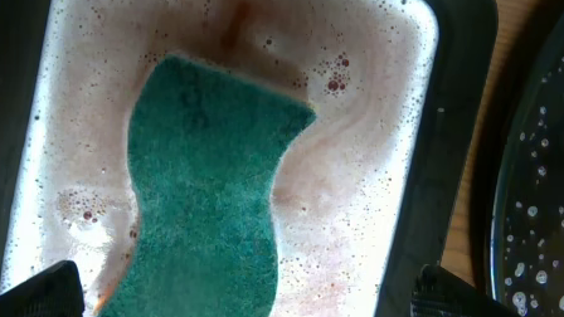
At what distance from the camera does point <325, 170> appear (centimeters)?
It's roughly 19.7 cm from the lens.

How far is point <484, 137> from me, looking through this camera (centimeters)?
Its depth is about 21.9 cm.

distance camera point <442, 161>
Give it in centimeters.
The camera is 20.9 cm from point <442, 161>.

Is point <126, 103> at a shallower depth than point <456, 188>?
Yes.

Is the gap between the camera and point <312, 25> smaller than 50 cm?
Yes.

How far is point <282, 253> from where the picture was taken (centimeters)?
I'd say 19.9 cm.

